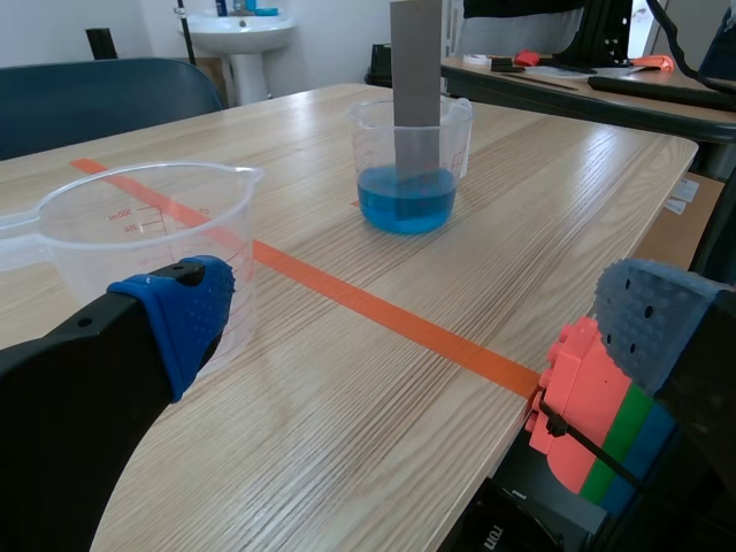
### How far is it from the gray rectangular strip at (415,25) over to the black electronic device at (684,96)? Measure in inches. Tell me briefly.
I get 24.7 in.

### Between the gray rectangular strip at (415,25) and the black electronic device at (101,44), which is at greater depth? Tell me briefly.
The more distant is the black electronic device.

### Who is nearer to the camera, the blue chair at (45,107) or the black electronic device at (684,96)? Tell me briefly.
the blue chair

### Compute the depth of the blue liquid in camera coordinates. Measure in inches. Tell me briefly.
13.2 in, roughly.

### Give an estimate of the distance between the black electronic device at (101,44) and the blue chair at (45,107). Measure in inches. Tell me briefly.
roughly 46.2 in

